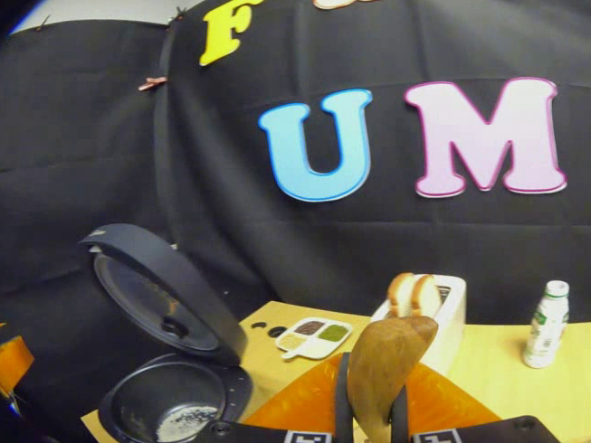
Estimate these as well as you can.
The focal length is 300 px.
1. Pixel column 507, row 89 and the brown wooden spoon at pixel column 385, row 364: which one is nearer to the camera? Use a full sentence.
Of the two, pixel column 507, row 89 and the brown wooden spoon at pixel column 385, row 364, the one nearest the camera is the brown wooden spoon at pixel column 385, row 364.
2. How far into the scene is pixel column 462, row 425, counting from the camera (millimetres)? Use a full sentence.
From the viewpoint of this photo, pixel column 462, row 425 is 60 millimetres away.
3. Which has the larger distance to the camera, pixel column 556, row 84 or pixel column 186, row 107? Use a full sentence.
Of pixel column 556, row 84 and pixel column 186, row 107, the one farther from the camera is pixel column 186, row 107.
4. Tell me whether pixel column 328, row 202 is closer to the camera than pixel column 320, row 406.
No.
